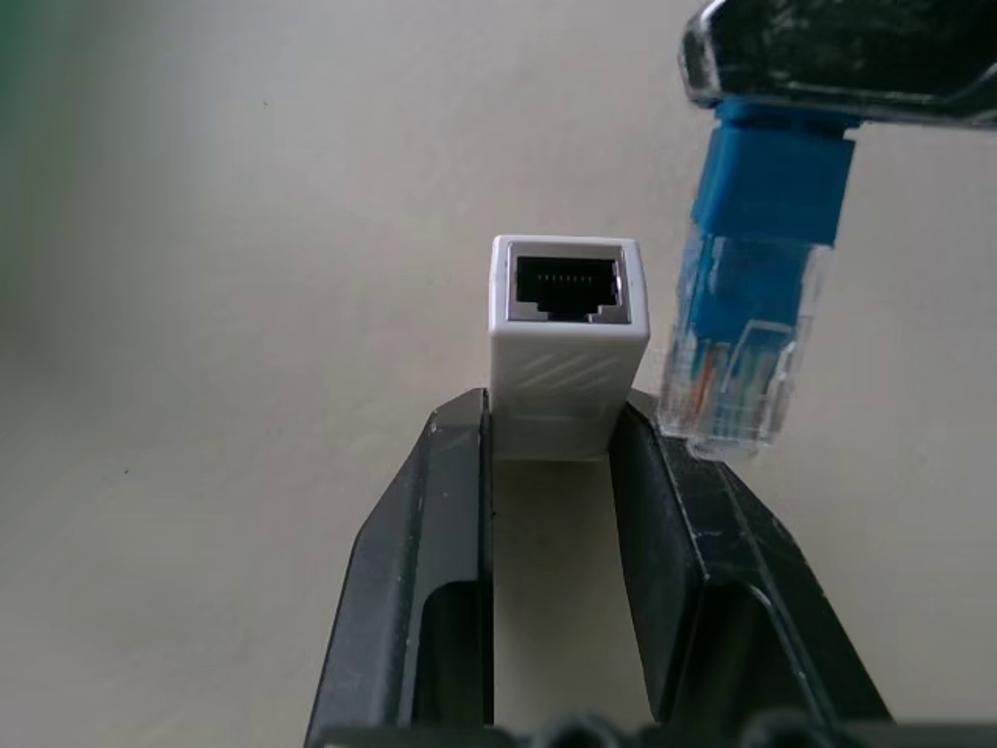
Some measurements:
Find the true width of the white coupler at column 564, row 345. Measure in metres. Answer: 0.019
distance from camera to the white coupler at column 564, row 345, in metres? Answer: 0.078
